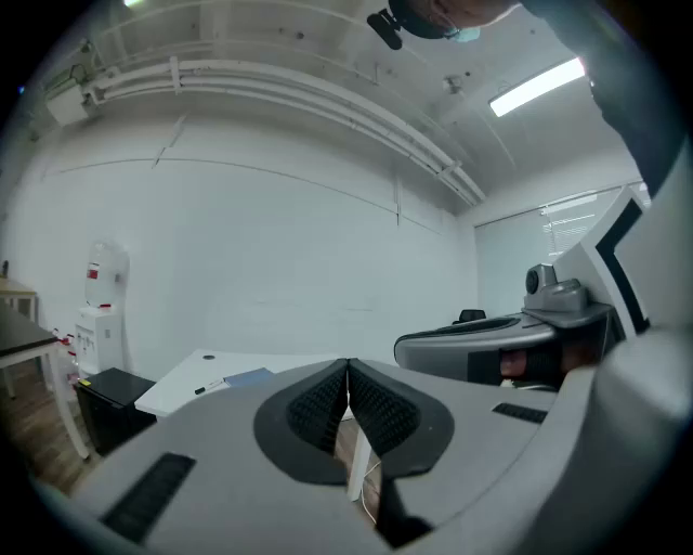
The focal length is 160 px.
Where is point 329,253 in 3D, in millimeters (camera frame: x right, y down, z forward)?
(-134, -215, 1367)

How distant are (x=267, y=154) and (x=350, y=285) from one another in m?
1.416

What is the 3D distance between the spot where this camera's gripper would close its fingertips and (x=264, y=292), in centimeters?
117.7

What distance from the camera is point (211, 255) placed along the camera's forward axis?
3.204ft

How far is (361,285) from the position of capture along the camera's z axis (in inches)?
57.71

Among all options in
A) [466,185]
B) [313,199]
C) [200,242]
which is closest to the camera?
[200,242]

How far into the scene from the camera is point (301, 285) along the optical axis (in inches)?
48.94

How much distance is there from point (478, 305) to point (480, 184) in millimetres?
1897

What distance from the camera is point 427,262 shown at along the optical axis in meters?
1.891

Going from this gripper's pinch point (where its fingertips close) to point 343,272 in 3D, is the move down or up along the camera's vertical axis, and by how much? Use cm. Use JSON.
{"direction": "up", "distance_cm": 10.4}

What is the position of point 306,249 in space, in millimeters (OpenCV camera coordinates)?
(-311, -231, 1288)

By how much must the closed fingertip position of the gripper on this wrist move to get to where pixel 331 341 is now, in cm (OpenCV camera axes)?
(-12.0, 46.7, 117.6)

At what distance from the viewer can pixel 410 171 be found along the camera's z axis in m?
2.007

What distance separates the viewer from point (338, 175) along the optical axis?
4.862ft

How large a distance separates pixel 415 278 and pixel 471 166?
2.085m

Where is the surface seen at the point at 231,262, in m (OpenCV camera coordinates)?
(-0.821, -0.112, 1.035)

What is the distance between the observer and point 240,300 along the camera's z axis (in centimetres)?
104.4

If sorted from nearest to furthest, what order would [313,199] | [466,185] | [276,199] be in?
1. [276,199]
2. [313,199]
3. [466,185]

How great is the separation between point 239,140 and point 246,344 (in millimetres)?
1758

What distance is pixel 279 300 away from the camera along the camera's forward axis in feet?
3.815

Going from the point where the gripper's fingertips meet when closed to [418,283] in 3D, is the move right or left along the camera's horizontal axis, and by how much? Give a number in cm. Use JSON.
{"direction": "right", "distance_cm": 82.9}

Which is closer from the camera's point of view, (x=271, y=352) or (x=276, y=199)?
(x=271, y=352)

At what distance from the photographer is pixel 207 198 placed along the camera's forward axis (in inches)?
37.97

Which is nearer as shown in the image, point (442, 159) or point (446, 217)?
point (442, 159)

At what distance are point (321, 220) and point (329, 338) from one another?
99.9 cm

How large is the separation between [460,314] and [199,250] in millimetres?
2815

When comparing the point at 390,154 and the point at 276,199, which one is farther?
the point at 390,154
